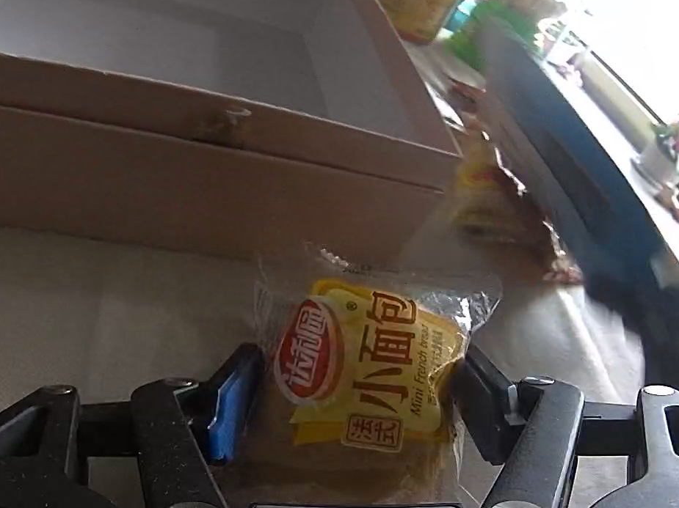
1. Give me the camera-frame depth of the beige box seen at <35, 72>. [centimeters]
Approx. 12.6 cm.
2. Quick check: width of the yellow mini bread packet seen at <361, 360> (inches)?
Approx. 1.6 in.
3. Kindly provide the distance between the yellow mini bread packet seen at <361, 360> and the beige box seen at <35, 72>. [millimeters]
Approx. 113 mm.
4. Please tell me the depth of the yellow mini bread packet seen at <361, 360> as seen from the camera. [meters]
Approx. 0.122 m.
